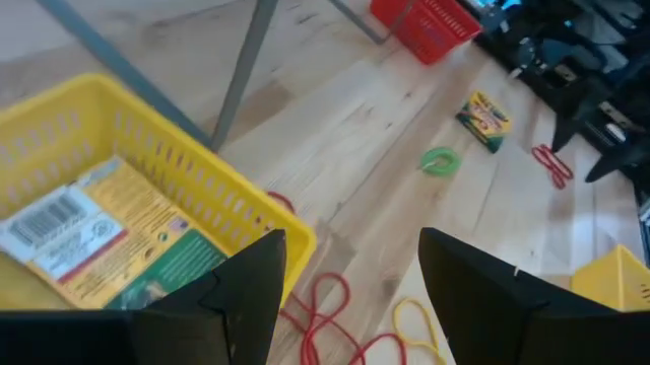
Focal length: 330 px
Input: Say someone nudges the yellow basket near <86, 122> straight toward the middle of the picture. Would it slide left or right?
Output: right
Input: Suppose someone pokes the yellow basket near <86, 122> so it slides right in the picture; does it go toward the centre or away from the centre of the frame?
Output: toward the centre
